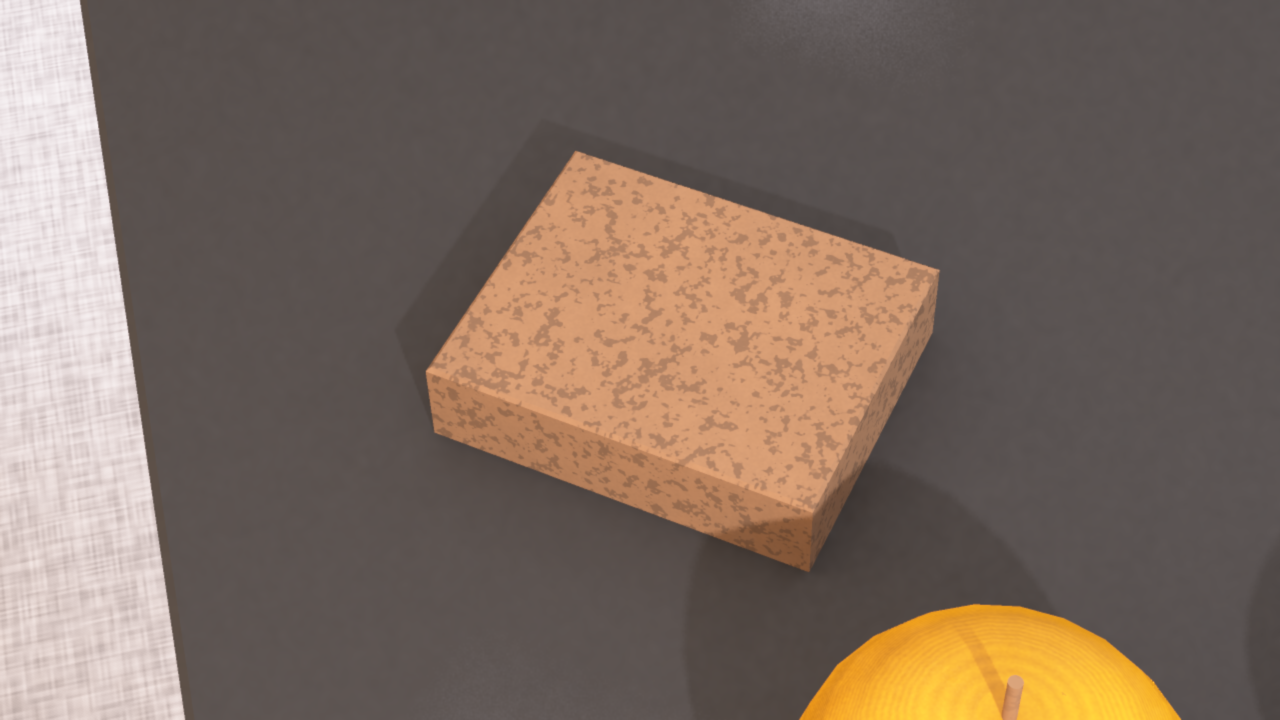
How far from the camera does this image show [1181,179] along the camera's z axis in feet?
1.762

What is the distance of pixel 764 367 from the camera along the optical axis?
47.7cm

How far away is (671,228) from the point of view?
1.644 ft

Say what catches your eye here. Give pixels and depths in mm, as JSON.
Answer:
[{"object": "box", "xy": [686, 357], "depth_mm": 479}]

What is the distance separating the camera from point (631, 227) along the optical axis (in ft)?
1.646

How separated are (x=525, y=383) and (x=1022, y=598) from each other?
0.108 metres

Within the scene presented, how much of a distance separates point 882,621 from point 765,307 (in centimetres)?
7.0

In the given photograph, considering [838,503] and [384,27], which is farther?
[384,27]

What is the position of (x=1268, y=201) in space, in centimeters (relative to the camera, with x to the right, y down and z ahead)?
(14.2, -3.6, 53.2)

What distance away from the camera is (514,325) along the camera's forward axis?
1.591 feet

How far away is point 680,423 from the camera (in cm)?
46.8

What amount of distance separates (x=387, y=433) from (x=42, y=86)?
1.336 meters

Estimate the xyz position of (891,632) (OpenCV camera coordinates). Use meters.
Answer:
(0.042, 0.046, 0.398)

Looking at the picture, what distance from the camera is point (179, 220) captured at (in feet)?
1.757

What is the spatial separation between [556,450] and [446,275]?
0.064 metres

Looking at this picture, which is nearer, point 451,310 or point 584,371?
point 584,371

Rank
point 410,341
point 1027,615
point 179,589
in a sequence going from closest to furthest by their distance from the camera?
point 1027,615
point 179,589
point 410,341

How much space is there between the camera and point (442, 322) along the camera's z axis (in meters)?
0.515
